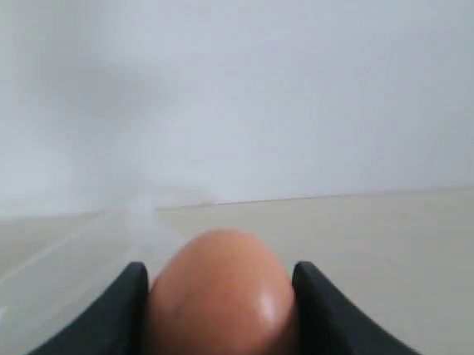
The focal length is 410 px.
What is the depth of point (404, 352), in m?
0.07
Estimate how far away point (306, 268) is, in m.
0.11
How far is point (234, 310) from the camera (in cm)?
8.8
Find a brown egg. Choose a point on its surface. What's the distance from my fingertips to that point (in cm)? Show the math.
Where the fingertips would meet: pixel (221, 291), depth ≈ 12.0 cm
Brown egg: pixel (221, 328), depth ≈ 8.2 cm
Ahead = object depth − fingertip depth = 8.2 − 12.0 = -3.8 cm
Right of the fingertips ≈ 0.0 cm
Down from the fingertips ≈ -0.3 cm
Total distance = √(ahead² + right² + down²) = √((-3.8)² + 0.0² + (-0.3)²) = 3.8 cm
